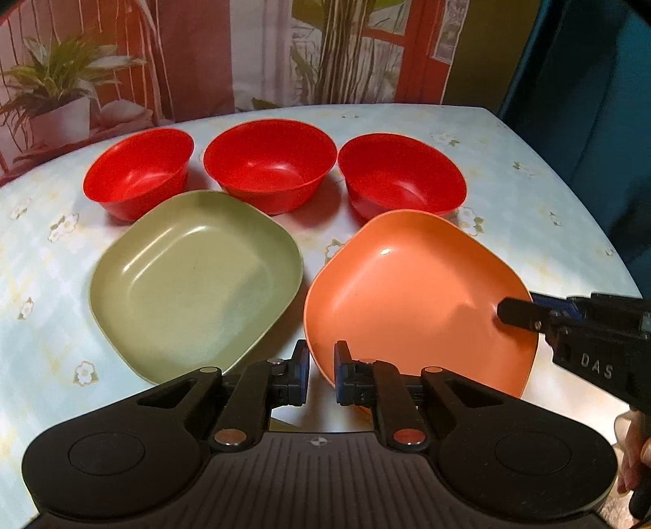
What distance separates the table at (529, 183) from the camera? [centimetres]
32.6 cm
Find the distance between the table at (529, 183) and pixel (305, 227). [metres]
0.320 m
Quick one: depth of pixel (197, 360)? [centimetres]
17.5 cm
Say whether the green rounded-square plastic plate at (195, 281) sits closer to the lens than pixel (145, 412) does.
no
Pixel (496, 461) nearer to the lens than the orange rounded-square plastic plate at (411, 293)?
yes
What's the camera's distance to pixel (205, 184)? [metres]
0.268 m
